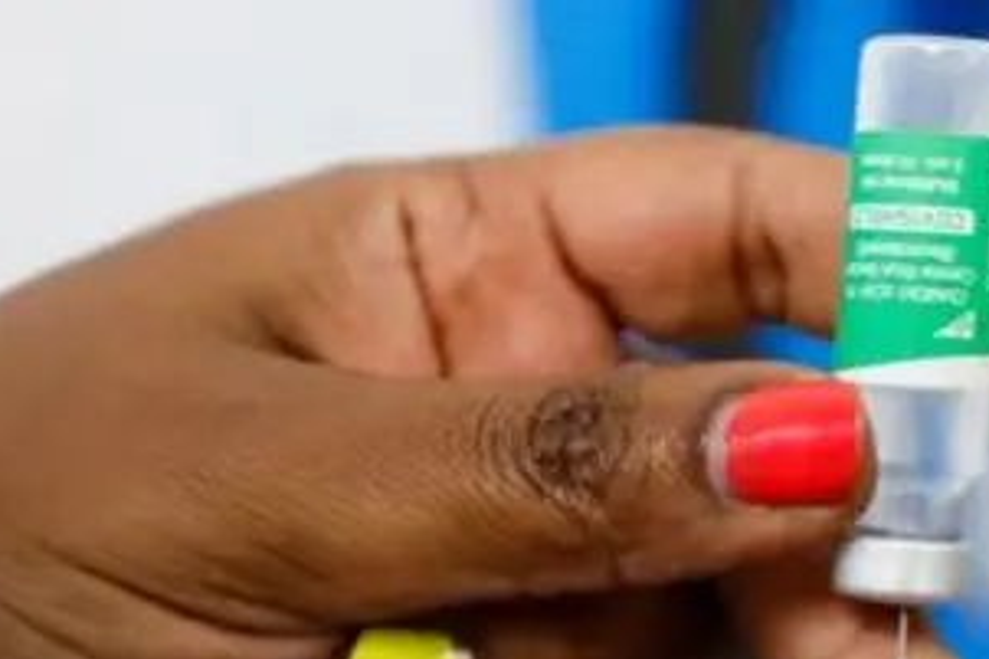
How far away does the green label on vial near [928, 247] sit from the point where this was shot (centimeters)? 44.2 cm or so.
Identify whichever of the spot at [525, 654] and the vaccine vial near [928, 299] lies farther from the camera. The farther one is the spot at [525, 654].
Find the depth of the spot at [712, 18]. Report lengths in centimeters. Close to 63.7 cm.
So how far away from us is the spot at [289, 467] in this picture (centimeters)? It's 46.7 cm away.
